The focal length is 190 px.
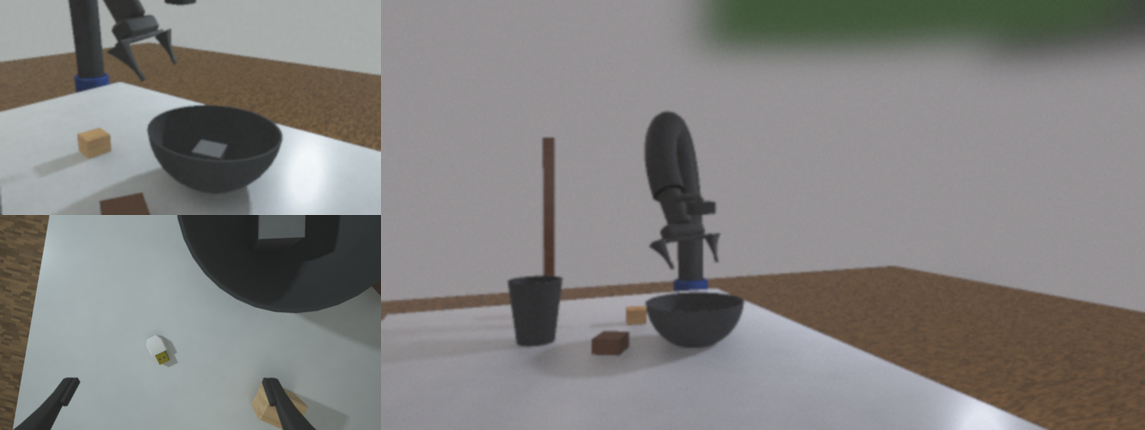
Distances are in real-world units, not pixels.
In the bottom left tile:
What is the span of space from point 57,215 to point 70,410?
0.723ft

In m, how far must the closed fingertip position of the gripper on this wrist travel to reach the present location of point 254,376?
0.139

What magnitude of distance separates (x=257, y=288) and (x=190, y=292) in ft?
0.225

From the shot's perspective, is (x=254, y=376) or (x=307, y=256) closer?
(x=307, y=256)

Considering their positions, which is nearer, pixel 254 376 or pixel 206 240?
pixel 206 240

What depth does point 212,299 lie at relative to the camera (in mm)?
208

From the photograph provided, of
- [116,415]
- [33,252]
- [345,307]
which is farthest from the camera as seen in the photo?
[33,252]

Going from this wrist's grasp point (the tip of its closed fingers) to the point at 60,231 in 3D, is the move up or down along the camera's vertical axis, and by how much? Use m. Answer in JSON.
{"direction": "up", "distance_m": 0.129}

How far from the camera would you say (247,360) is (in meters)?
0.211

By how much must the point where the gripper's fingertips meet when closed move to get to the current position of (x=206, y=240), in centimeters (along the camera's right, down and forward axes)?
(2.5, -10.7, 7.7)

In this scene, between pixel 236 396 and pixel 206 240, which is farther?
pixel 236 396

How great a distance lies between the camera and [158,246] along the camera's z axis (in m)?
0.206

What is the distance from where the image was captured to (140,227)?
205 millimetres

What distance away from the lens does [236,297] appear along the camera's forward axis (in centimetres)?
13.8

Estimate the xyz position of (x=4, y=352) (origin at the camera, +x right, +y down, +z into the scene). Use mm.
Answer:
(-945, 154, 982)

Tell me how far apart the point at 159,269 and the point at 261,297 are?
109 mm

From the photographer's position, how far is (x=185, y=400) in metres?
0.219

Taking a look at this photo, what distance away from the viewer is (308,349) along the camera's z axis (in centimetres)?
20.7

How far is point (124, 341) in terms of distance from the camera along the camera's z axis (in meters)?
0.217

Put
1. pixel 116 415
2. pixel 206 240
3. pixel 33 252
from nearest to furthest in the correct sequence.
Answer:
pixel 206 240 < pixel 116 415 < pixel 33 252

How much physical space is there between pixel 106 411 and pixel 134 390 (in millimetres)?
43

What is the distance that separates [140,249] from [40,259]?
1.011m

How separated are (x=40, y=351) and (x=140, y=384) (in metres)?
0.122

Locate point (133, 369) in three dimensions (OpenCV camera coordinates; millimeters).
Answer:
(-65, 53, 219)

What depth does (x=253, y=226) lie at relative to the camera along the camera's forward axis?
0.177 meters

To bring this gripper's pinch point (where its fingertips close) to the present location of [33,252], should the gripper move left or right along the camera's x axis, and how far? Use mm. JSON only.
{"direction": "left", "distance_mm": 747}

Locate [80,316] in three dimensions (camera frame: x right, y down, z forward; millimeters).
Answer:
(-123, -6, 217)
